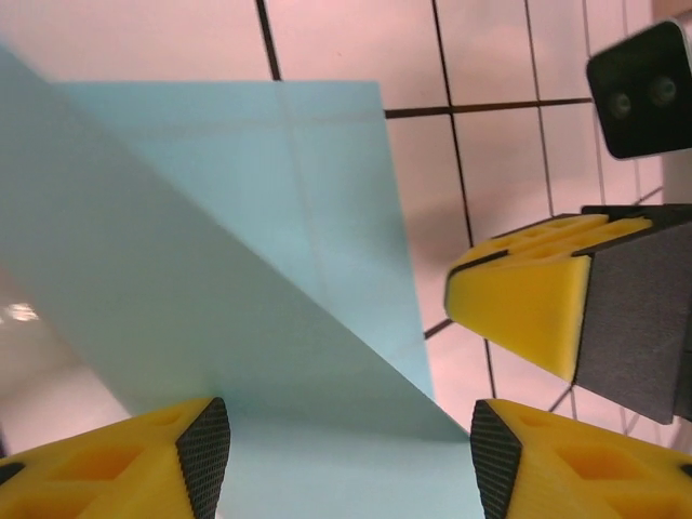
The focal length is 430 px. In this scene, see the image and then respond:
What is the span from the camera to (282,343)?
0.15 metres

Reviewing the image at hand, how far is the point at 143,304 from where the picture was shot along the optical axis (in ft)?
0.38

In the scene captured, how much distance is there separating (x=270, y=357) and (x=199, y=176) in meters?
0.06

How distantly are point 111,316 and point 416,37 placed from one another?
170 millimetres

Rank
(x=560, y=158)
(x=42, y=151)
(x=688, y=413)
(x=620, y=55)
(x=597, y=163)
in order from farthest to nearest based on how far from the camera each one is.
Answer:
(x=597, y=163), (x=560, y=158), (x=620, y=55), (x=688, y=413), (x=42, y=151)

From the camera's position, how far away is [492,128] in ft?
0.77

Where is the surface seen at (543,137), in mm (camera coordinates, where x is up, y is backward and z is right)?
(81, -279, 131)

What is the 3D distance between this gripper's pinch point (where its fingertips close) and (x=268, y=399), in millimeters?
57

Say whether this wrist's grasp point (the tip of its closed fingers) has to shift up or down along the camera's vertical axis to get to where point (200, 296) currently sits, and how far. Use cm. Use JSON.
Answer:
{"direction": "up", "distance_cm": 2.4}

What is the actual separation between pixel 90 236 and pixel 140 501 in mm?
75

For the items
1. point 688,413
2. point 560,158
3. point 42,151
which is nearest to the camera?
point 42,151

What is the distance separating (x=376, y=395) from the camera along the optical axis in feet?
0.58

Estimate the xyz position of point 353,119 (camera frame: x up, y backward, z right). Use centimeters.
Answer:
(5.6, -16.8, 0.4)

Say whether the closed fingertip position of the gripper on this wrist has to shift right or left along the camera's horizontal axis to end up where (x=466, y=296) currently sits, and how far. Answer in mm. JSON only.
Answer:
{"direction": "right", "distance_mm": 37}

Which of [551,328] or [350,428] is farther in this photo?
[350,428]

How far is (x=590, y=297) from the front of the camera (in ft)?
0.37

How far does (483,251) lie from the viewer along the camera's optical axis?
0.15 meters

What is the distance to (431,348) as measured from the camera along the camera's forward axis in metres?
0.20

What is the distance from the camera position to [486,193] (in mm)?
232

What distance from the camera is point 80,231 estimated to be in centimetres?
10.7

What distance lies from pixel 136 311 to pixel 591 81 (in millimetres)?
182

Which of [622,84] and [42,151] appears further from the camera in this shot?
[622,84]

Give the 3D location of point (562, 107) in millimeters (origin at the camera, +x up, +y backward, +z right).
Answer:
(108, -298, 154)

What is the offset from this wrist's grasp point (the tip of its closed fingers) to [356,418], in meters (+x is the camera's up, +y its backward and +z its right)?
(-0.028, -0.076, 0.003)

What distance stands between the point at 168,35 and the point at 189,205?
4.9 centimetres

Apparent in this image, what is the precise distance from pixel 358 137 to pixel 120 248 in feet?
0.32

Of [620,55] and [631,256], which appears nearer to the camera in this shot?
[631,256]
